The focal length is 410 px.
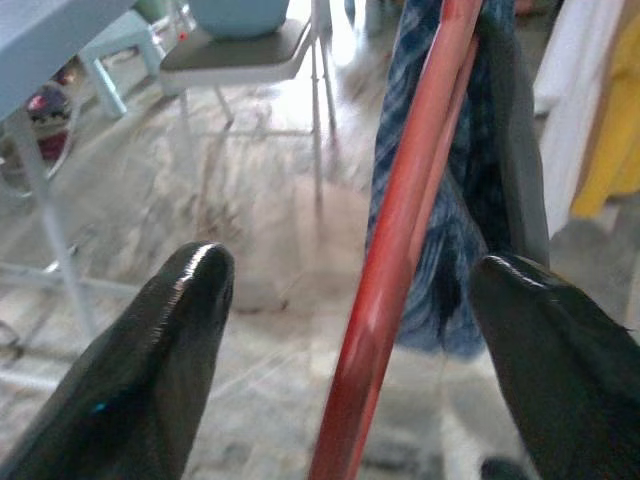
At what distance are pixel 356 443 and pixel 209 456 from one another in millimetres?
831

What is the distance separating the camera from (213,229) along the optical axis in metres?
1.18

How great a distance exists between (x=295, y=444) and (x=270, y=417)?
2.95 inches

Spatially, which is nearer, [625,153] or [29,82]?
[29,82]

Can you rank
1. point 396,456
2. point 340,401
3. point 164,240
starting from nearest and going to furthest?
point 340,401, point 396,456, point 164,240

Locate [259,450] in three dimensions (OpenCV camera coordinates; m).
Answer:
(-0.131, 0.418, 0.800)

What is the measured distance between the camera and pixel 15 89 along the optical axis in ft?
1.14

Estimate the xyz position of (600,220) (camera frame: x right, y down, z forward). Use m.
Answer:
(0.732, -0.050, 1.079)

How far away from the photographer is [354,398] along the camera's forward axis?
9.9 centimetres

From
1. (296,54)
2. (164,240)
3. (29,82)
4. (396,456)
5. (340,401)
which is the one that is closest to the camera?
(340,401)

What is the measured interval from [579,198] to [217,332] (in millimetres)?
1083

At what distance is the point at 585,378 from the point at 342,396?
5.5cm

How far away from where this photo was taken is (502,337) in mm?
88

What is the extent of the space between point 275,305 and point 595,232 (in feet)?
2.77

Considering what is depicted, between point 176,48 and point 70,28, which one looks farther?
point 176,48

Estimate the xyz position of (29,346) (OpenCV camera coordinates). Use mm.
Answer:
(-725, 262, 987)

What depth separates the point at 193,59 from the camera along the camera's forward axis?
1.01 metres

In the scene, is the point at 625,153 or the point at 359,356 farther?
the point at 625,153

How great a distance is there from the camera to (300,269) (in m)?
1.06

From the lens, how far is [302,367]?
0.89 m

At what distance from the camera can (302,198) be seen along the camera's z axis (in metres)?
1.23

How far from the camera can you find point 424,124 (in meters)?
0.13

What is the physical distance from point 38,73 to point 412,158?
1.307 feet
